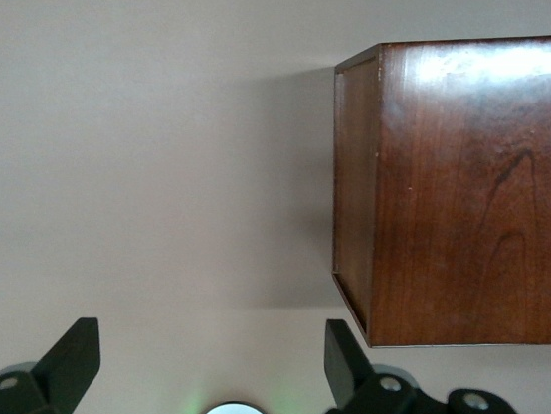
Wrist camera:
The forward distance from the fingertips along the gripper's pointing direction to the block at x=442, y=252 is 10.4 inches.
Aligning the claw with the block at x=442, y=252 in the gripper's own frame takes 9.5 inches to the right and 1.0 inches down.
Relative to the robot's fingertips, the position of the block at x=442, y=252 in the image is higher.
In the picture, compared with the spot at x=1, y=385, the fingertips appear higher.
